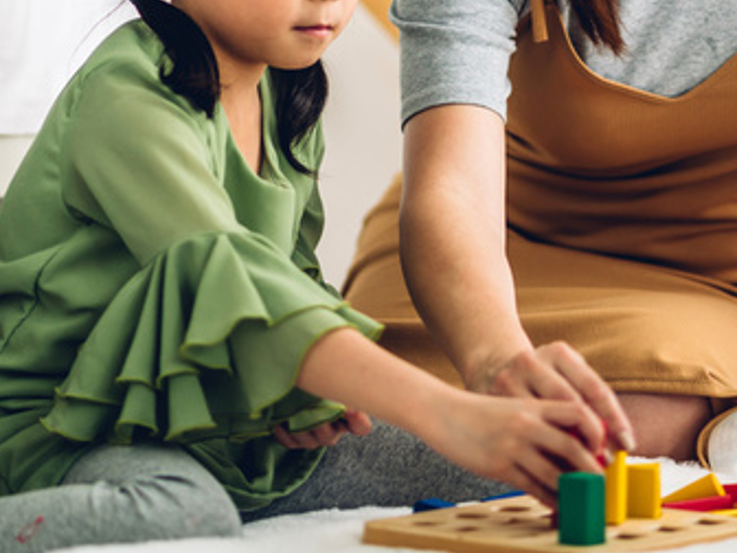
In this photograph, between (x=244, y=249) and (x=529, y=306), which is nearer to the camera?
(x=244, y=249)

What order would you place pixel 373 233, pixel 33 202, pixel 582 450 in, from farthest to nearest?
pixel 373 233 > pixel 33 202 > pixel 582 450

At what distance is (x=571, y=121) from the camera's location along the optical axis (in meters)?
1.12

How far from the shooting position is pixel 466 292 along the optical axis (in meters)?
0.86

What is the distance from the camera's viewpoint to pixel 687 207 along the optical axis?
116 cm

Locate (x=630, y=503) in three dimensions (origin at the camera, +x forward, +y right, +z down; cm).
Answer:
(74, 14, 12)

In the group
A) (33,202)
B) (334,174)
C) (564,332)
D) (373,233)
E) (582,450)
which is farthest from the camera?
(334,174)

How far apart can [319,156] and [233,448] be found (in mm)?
256

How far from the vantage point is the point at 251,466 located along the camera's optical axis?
898mm

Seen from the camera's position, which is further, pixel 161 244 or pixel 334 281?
pixel 334 281

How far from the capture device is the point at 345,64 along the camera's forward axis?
7.08 ft

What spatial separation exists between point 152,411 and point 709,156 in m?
0.58

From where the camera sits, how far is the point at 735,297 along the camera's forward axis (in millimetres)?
1155

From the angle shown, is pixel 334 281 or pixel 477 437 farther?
pixel 334 281

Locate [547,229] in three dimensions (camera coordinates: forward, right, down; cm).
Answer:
(124, 16, -4)

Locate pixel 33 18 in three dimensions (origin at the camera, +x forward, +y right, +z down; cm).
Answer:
(133, -31, -24)

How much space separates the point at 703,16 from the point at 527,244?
0.87 ft

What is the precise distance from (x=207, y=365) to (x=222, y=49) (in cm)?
27

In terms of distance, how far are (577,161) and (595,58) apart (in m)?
0.11

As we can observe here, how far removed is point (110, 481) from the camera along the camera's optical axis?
2.49 ft

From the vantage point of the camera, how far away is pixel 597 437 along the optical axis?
0.66 meters

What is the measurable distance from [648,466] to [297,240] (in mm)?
369

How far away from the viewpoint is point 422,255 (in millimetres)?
918
